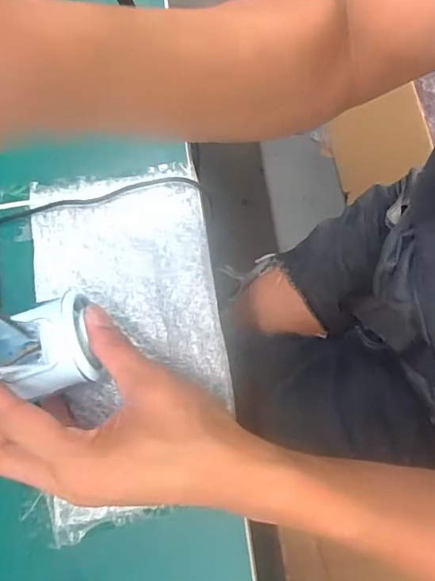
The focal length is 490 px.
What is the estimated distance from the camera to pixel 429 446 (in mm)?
452

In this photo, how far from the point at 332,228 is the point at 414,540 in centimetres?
32.1

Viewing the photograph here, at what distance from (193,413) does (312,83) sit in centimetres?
19.7

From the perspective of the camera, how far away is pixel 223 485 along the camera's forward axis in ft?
0.93

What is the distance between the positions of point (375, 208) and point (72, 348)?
343 mm

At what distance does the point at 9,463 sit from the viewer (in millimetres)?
293

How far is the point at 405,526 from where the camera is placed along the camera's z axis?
0.965 ft

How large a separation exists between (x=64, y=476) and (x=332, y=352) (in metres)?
0.29

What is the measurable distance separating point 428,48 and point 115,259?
24.7 cm

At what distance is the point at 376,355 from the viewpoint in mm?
489

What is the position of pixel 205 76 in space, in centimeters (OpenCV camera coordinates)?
(-0.3, -9.3, 20.0)

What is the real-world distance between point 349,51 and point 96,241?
21.7 centimetres

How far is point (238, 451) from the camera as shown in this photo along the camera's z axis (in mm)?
288

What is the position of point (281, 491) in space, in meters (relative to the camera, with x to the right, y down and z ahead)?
(0.039, 0.108, 0.289)

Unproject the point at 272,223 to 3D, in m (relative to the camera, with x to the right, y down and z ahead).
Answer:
(0.130, -0.157, 1.055)

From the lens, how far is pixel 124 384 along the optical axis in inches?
11.53

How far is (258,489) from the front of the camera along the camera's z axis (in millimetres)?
288

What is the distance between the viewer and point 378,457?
45.2cm
